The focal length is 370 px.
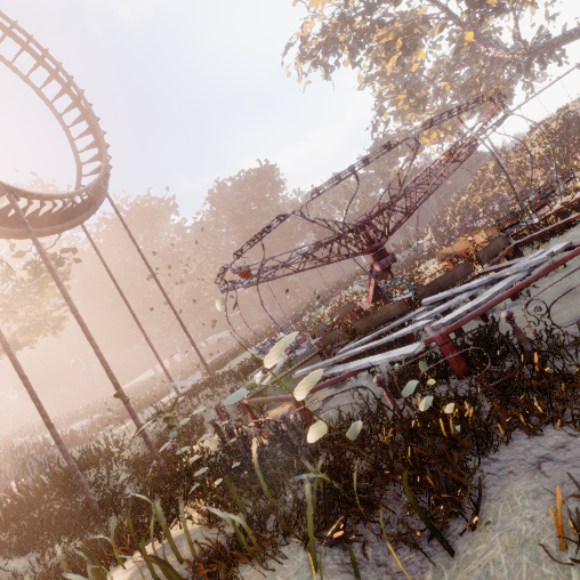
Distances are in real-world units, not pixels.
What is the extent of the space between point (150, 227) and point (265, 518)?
231 feet

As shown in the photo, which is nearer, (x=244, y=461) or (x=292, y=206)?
(x=244, y=461)

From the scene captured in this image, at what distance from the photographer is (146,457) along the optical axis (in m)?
13.9

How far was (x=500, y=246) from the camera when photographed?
366 inches

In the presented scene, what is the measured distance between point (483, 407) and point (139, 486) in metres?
11.2

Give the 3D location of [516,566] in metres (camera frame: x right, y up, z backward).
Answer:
(1.74, -2.12, -2.85)

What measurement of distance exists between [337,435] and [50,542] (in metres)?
8.62

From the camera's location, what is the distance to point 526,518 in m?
3.19

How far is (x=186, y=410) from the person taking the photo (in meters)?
16.4

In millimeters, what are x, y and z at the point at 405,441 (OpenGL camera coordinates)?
(1625, -2114, -5171)

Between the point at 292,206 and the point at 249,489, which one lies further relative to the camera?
the point at 292,206

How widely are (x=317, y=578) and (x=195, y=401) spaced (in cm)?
1411

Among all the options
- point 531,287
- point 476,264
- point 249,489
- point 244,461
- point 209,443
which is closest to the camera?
point 249,489

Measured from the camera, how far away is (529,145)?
34657 millimetres

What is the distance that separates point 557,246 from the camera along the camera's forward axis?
6.67 m

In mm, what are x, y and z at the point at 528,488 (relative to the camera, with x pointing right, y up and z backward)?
(2216, -1840, -3443)

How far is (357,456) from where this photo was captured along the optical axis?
540cm

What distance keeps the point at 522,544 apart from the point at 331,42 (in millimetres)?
38327

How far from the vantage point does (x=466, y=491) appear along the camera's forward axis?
3.65 m

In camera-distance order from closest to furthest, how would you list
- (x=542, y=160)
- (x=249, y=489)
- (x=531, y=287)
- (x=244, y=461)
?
(x=249, y=489) → (x=244, y=461) → (x=531, y=287) → (x=542, y=160)

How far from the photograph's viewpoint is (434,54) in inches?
2482

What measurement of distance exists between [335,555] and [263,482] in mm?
1670

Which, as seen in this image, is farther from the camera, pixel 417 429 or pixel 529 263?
pixel 529 263
